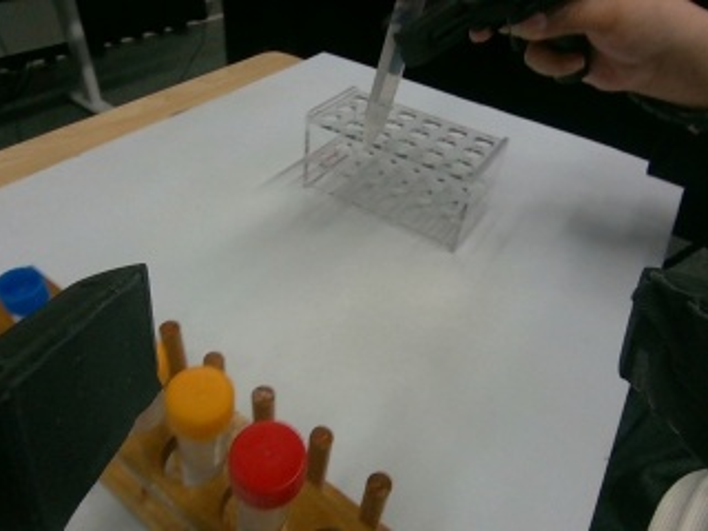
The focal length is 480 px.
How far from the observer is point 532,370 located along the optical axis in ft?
1.046

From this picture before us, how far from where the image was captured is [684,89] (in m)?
0.333

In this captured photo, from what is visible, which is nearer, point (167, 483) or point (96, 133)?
point (167, 483)

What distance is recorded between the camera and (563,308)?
364mm

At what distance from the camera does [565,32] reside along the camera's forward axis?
0.290 m

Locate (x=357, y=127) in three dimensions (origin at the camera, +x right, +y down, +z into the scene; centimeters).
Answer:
(0.3, -11.6, 40.4)

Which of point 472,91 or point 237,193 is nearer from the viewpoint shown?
point 237,193

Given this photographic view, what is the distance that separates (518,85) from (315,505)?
0.971 metres

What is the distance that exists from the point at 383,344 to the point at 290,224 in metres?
0.142

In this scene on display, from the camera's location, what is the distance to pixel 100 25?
2087mm

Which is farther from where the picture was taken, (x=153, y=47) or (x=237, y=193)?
(x=153, y=47)

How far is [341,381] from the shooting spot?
0.981ft

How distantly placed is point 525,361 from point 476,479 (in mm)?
94

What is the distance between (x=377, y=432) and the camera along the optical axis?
0.276 metres

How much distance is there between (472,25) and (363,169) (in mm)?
153

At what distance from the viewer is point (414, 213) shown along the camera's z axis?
404mm

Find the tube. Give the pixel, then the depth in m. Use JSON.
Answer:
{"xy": [381, 94], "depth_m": 0.306}

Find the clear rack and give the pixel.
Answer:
[417,167]

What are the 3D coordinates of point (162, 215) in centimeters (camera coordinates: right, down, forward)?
(-16.2, -4.2, 40.2)
